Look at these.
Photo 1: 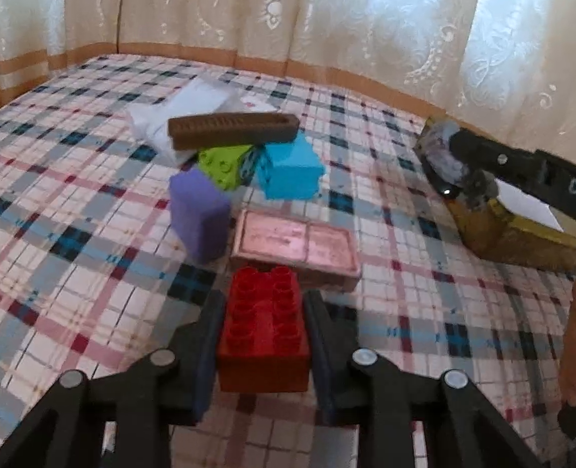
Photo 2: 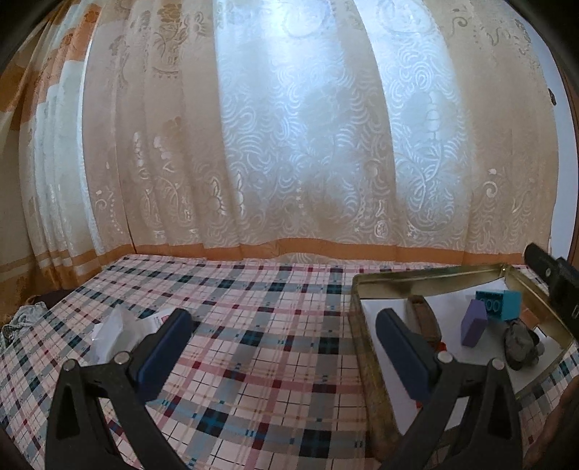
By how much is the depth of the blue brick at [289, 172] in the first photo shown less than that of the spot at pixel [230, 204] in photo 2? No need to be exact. 16 centimetres
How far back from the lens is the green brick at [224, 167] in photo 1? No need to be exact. approximately 21 centimetres
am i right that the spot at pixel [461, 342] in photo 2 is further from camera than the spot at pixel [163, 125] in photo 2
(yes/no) no
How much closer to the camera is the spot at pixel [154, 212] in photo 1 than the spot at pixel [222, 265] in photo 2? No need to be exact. 22 centimetres
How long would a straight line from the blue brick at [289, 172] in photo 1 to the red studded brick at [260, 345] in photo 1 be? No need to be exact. approximately 14 centimetres
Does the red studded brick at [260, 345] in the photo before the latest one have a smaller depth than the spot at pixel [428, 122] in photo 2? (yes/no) yes
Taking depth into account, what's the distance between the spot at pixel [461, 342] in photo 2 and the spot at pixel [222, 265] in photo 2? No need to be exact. approximately 40 centimetres
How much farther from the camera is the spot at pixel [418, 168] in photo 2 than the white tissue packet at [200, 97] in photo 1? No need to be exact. 6 centimetres
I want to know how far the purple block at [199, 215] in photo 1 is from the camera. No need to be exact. approximately 15 centimetres
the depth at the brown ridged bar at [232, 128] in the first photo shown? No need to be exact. approximately 20 centimetres
